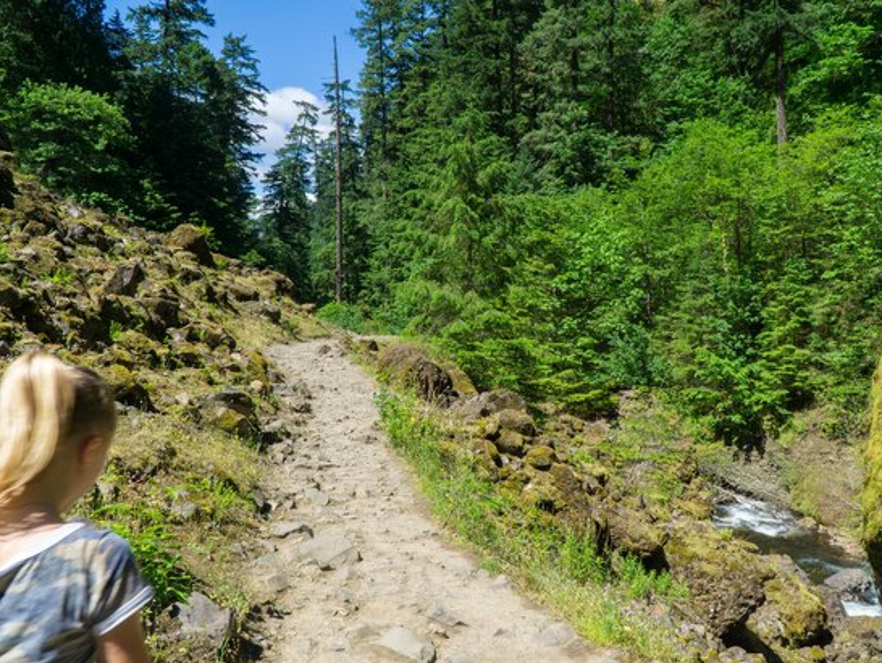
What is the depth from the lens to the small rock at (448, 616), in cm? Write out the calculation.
Edges: (431, 604), (463, 627)
Physical size across the line of sight ≈ 35.4 cm
Size in pixels = √((463 − 431)² + (627 − 604)²) = 39 px
Focal length ≈ 590 px
Distance from the camera = focal length × physical size / size in pixels = 590 × 35.4 / 39 = 535.5 cm
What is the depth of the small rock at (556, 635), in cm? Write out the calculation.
Edges: (536, 635), (577, 635)
Physical size across the line of sight ≈ 36.0 cm
Size in pixels = 577 − 536 = 41 px
Distance from the camera = focal length × physical size / size in pixels = 590 × 36.0 / 41 = 518.0 cm
